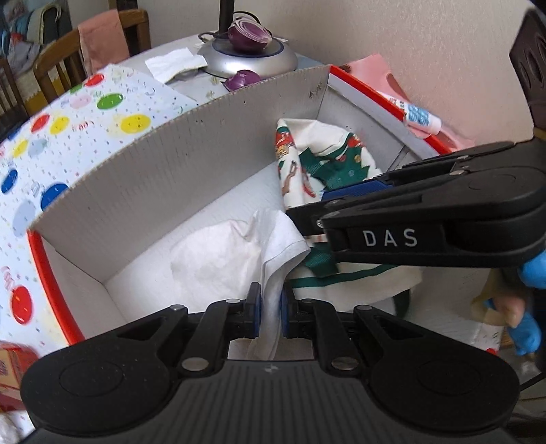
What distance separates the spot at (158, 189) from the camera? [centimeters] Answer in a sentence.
By my estimate, the spot at (158, 189) is 17.0 centimeters from the camera.
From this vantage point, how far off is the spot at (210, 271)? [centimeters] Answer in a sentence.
The photo places the spot at (210, 271) at a depth of 17.5 centimeters.
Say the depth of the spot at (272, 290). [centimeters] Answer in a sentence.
From the viewpoint of this photo, the spot at (272, 290) is 12.8 centimeters away.
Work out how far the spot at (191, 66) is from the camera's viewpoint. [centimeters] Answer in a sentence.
The spot at (191, 66) has a depth from the camera of 33.5 centimeters.
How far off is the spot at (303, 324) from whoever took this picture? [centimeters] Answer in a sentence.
Relative to the camera, the spot at (303, 324) sits at a depth of 9.6 centimeters.
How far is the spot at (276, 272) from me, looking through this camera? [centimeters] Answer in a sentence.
The spot at (276, 272) lies at roughly 12.9 centimeters from the camera.
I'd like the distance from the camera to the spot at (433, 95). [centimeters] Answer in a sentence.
Along the camera's viewing axis, the spot at (433, 95) is 36.9 centimeters out.
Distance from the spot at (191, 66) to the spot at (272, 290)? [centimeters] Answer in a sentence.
A straight line from the spot at (272, 290) to the spot at (191, 66) would be 37.6 centimeters long.
